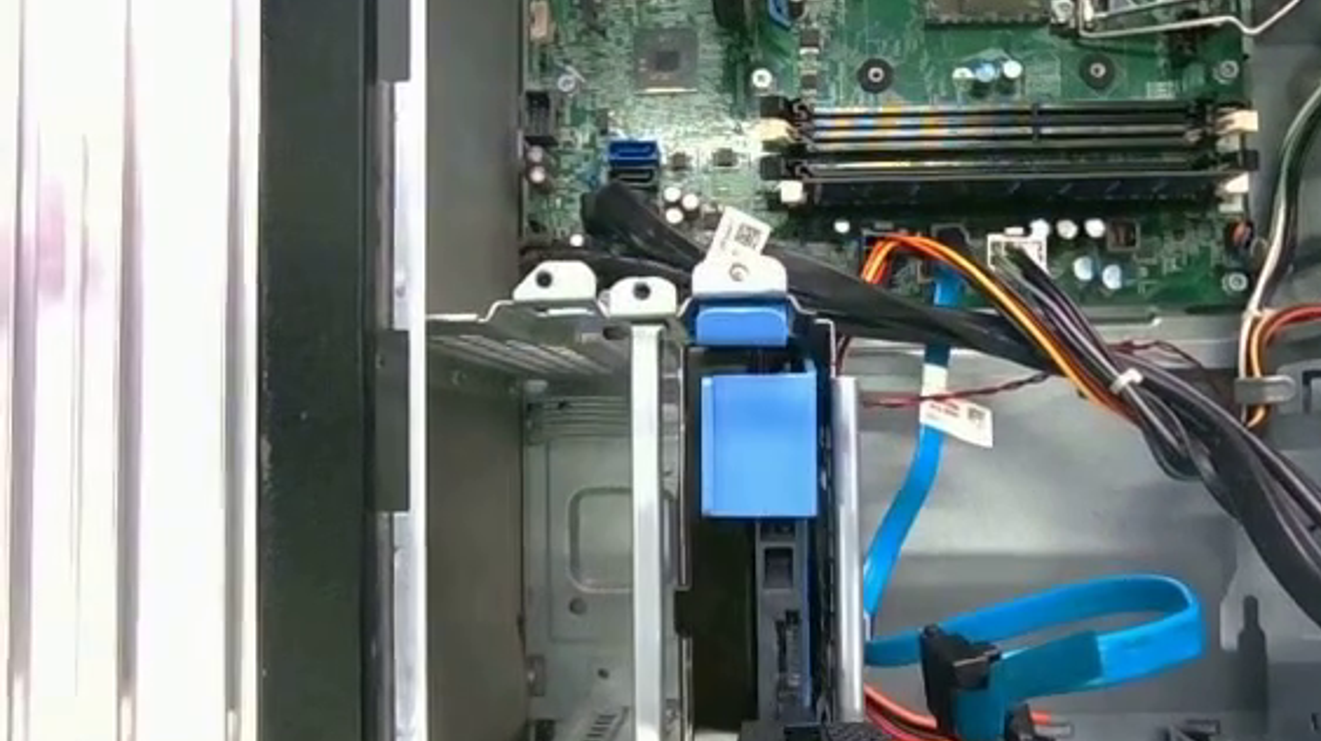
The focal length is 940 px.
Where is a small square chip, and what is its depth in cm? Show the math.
Pixel: (665, 50)
Endpoints: (634, 60), (698, 60)
Apparent size = 698 - 634 = 64 px
Actual size: about 2.2 cm
Distance from the camera = focal length * actual size / apparent size = 940 * 2.2 / 64 = 32.3 cm
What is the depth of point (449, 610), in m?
0.233
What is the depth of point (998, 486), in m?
0.327
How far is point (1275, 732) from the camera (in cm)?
30.4
